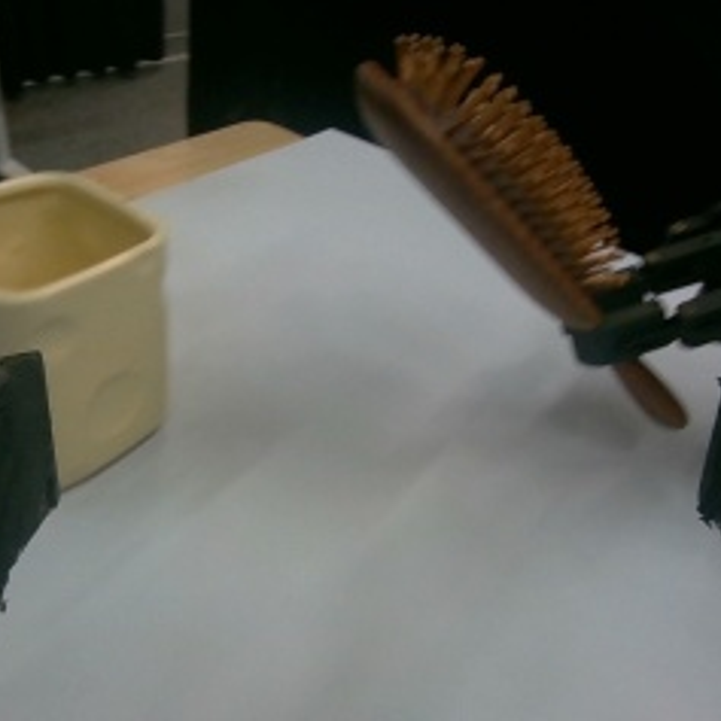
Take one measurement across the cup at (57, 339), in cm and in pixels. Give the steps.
Real size ~ 13.3 cm
Edge pixels: (13, 181), (95, 474)
Size in the image = sqrt((95 - 13)**2 + (474 - 181)**2) = 304 px
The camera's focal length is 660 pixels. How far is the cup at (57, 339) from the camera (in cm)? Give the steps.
Distance = focal length * real size / size in the image = 660 * 13.3 / 304 = 28.9 cm
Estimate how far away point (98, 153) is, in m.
1.90
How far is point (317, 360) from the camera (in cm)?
39.4
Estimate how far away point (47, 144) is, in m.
1.91
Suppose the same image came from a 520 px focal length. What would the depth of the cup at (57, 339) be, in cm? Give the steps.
Distance = focal length * real size / size in the image = 520 * 13.3 / 304 = 22.8 cm
